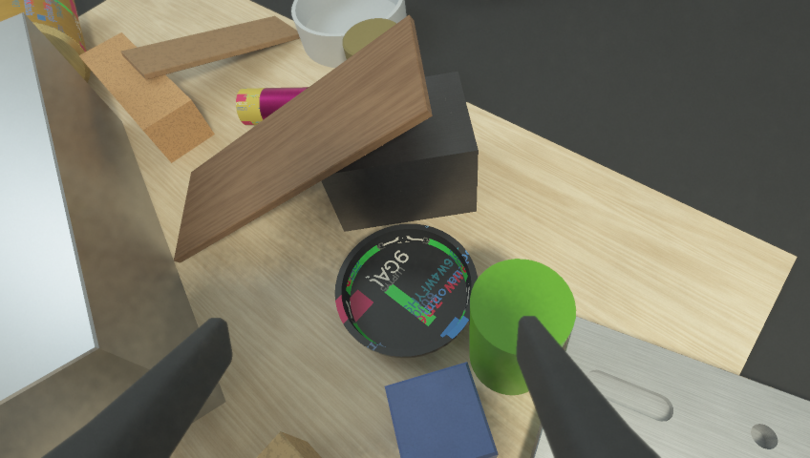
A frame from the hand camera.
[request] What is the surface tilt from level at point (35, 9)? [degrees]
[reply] 38 degrees
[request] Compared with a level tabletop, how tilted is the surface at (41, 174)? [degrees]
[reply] 0 degrees
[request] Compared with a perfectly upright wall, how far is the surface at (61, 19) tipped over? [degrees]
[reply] 23 degrees
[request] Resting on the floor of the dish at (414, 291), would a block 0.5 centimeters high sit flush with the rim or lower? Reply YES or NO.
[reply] YES
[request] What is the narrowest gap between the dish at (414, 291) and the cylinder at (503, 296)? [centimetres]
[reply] 0.4 centimeters
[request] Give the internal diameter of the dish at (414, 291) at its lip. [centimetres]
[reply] 6.8 centimeters
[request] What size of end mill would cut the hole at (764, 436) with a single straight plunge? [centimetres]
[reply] 0.9 centimeters
